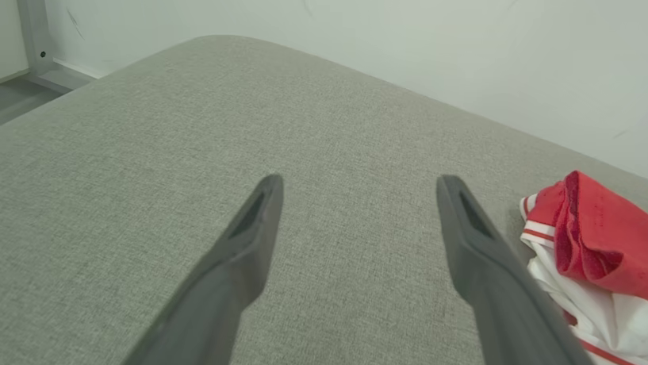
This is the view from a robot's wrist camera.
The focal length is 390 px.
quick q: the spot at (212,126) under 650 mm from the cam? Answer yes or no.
Yes.
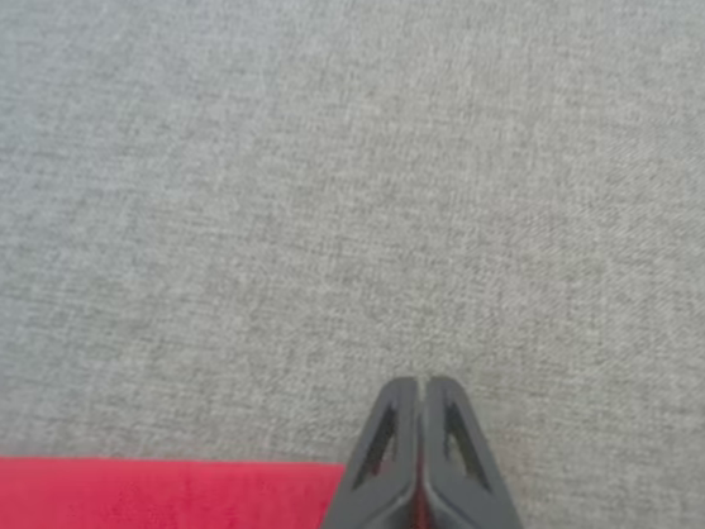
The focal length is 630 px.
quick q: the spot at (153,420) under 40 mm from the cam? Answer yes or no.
No.
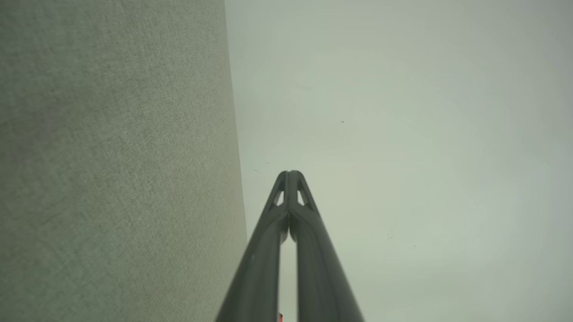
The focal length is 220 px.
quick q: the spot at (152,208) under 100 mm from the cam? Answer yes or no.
No.
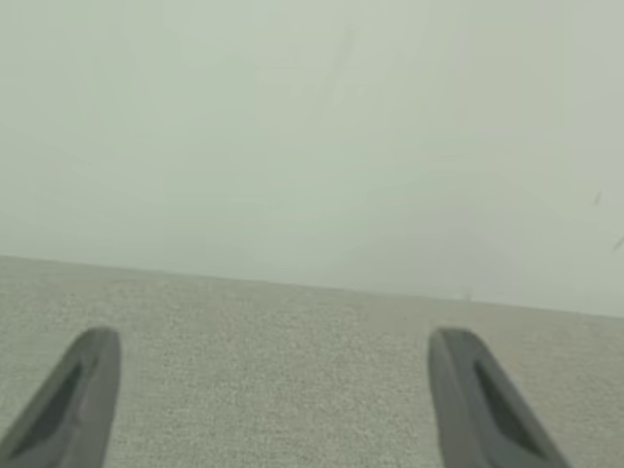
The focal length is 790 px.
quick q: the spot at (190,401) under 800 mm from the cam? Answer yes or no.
Yes.
